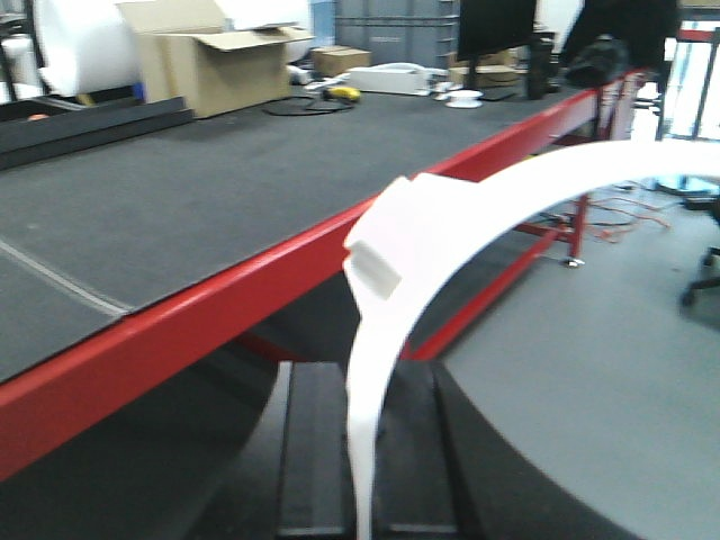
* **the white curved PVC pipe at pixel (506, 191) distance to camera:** 0.11 m.
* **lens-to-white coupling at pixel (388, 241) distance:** 0.12 m.
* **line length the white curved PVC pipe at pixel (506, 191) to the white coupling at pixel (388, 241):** 0.03 m.
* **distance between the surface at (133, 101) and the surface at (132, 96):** 0.13 m.
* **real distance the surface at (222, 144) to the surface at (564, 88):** 1.19 m.
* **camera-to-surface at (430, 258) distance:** 0.11 m.
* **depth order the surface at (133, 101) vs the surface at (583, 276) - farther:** The surface at (583, 276).
